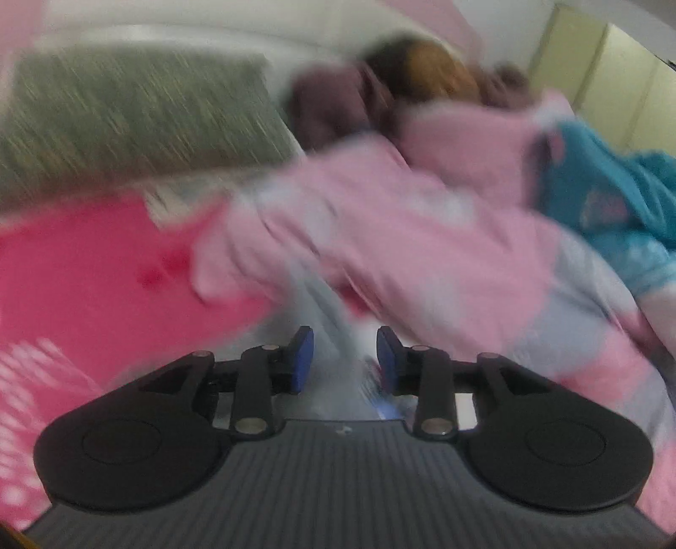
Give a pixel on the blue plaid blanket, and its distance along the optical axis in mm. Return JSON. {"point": null, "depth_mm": null}
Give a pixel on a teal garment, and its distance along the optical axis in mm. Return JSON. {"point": [600, 190], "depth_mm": 393}
